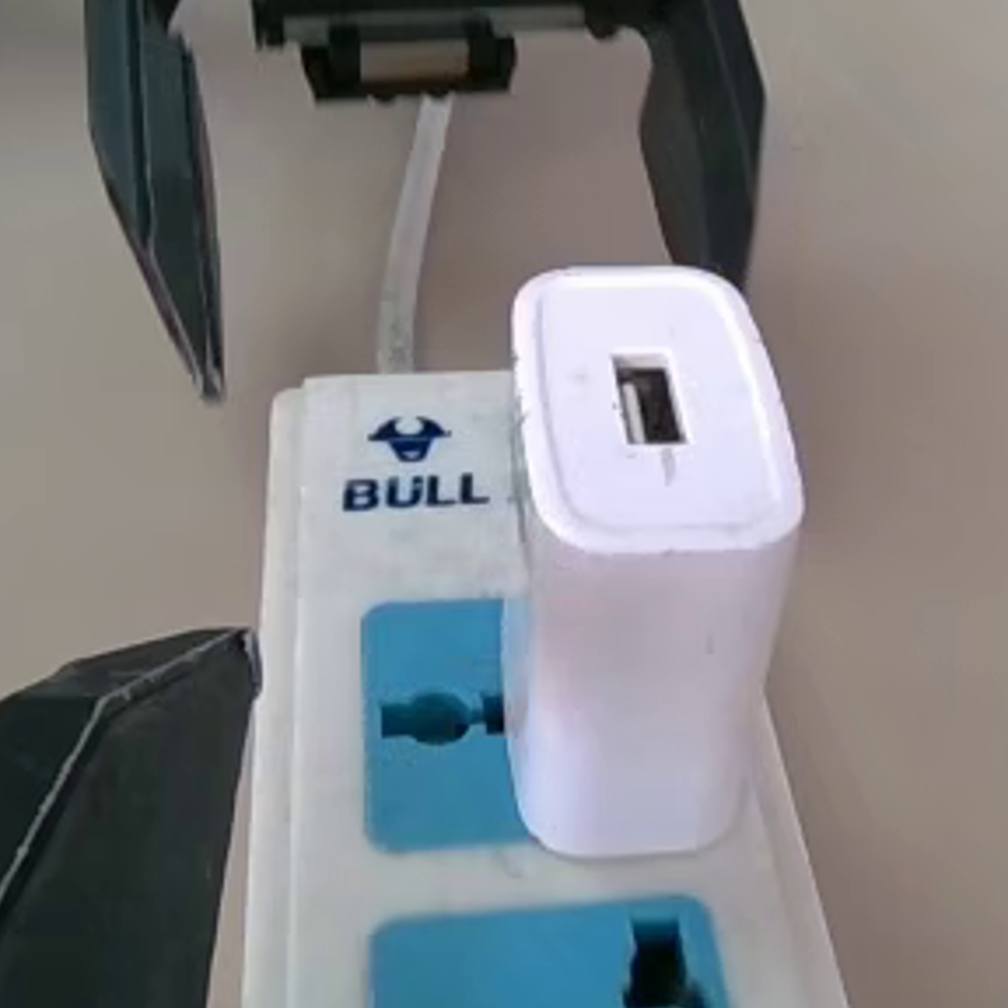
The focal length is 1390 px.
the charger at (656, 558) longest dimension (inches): 2.3
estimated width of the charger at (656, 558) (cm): 2.3
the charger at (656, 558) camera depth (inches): 4.5
